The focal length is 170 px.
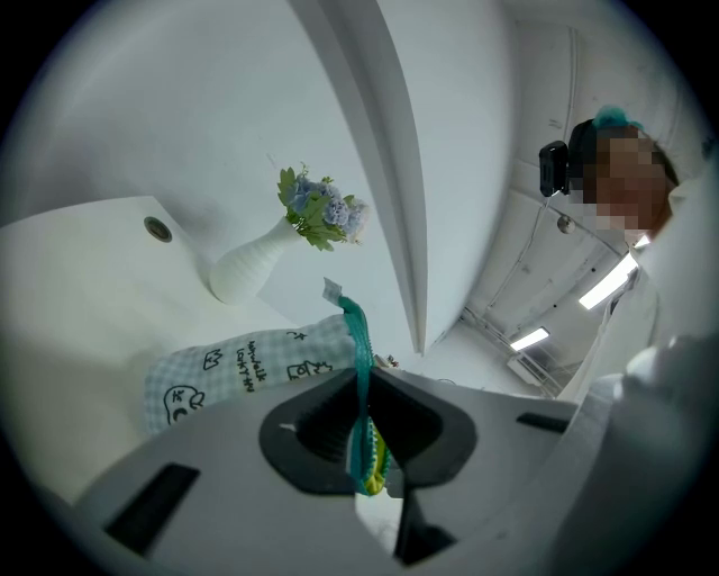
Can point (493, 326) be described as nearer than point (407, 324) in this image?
No

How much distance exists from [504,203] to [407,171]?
5.965 feet

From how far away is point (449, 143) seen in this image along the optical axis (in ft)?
1.763

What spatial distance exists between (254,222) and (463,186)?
1.026 meters

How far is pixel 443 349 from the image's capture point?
433.4 cm

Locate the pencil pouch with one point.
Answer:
[236, 367]

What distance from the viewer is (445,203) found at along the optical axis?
770mm

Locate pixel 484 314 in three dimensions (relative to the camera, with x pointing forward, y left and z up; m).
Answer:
(3.614, -3.027, -0.676)

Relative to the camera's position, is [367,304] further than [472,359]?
No

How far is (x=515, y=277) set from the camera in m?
2.355

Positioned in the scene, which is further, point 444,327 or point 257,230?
point 444,327

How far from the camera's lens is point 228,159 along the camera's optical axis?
0.314 meters

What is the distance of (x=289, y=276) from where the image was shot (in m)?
0.663

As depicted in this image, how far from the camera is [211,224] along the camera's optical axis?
38.0 centimetres

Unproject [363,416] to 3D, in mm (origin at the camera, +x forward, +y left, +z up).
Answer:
(97, -1, -87)

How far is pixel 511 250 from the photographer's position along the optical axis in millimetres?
2006

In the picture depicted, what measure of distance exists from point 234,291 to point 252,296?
0.142ft

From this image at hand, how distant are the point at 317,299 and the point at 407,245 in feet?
2.137
